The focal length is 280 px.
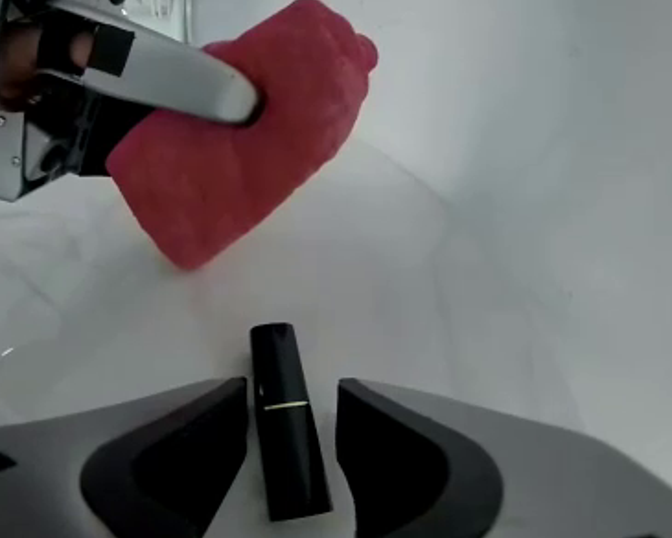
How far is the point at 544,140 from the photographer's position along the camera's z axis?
206 millimetres

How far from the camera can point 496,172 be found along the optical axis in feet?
0.84

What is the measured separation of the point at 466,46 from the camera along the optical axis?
0.23 metres

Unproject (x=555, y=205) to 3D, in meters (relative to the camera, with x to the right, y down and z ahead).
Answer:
(0.198, -0.052, 0.217)

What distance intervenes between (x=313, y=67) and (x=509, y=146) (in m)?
0.22

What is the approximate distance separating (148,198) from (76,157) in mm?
56

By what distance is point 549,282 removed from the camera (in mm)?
238

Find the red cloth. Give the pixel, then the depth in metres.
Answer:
(249, 135), 0.113 metres

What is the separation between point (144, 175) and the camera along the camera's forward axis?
10.5cm

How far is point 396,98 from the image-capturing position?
337 mm

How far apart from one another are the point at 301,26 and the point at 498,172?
0.24 m

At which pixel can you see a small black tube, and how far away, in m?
[288, 443], 0.097 m

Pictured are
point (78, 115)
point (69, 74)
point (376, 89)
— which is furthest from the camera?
point (376, 89)

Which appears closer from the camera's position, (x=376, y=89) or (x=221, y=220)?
(x=221, y=220)

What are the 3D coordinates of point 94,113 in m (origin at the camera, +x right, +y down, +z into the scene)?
(-0.121, -0.077, 0.096)

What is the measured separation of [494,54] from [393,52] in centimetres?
15.4

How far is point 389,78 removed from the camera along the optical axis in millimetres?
334

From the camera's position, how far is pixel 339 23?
9.8cm

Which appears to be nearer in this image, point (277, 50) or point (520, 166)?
point (277, 50)
